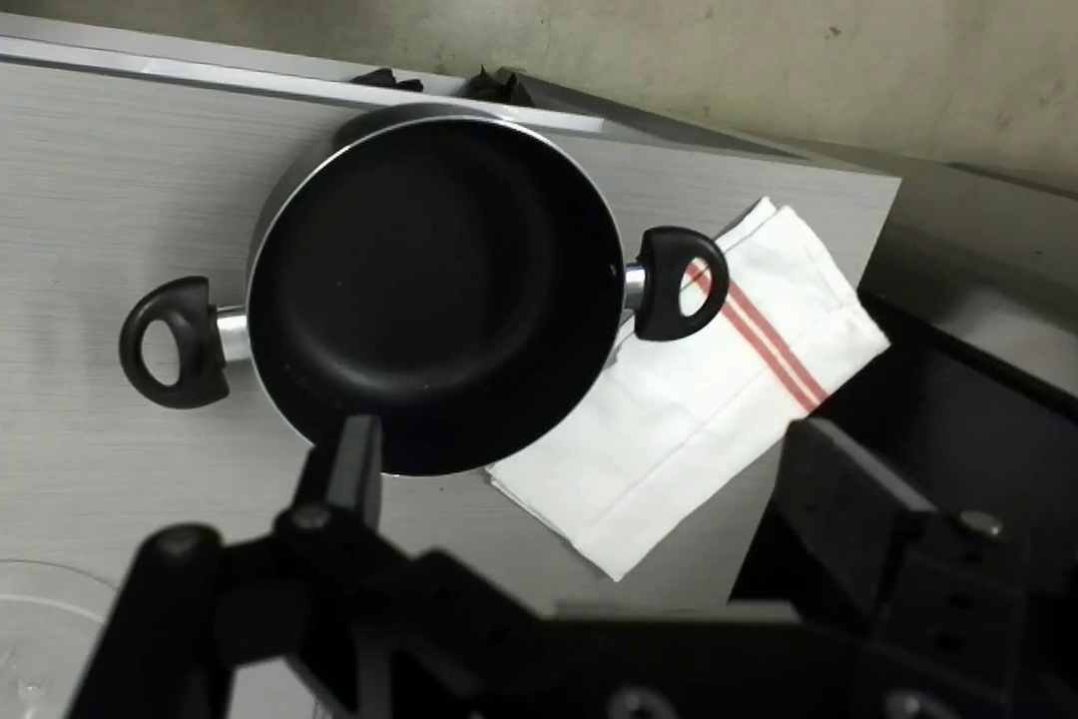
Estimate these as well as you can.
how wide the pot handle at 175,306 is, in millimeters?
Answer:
54 millimetres
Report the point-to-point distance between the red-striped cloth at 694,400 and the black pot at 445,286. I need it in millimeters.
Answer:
254 millimetres
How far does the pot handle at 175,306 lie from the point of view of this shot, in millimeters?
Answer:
415 millimetres
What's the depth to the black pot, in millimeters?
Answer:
543 millimetres
